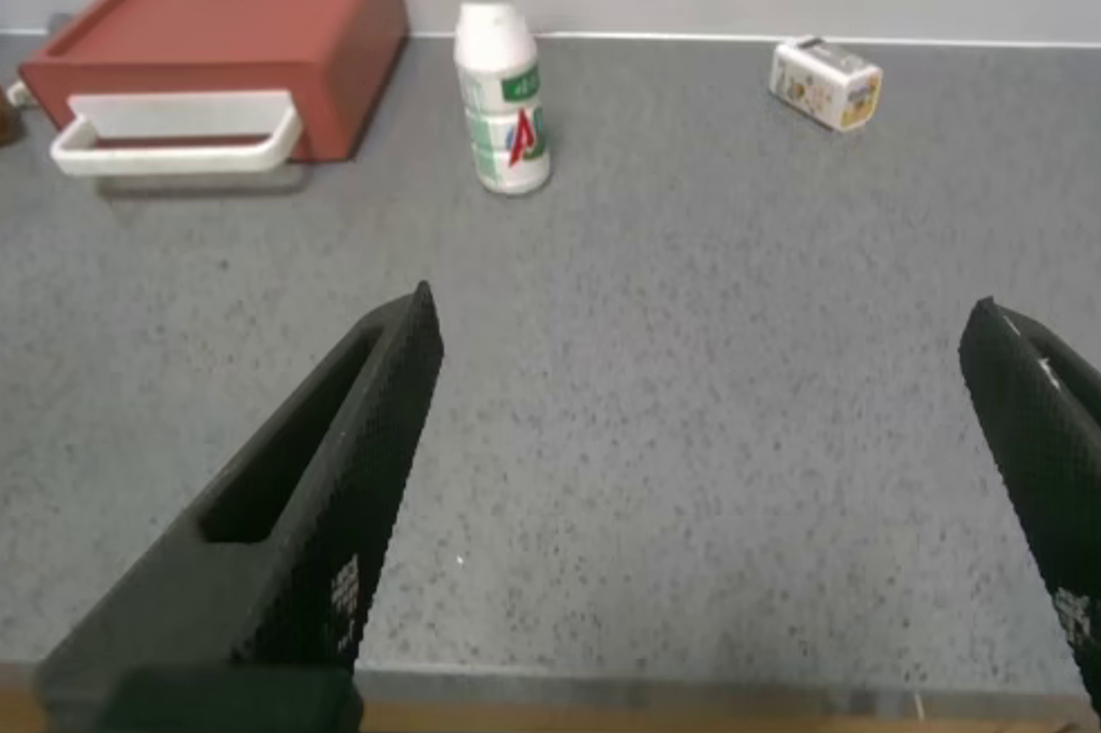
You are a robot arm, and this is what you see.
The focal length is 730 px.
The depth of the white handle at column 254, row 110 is 48.8 cm.
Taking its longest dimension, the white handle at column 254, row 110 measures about 15.6 cm.
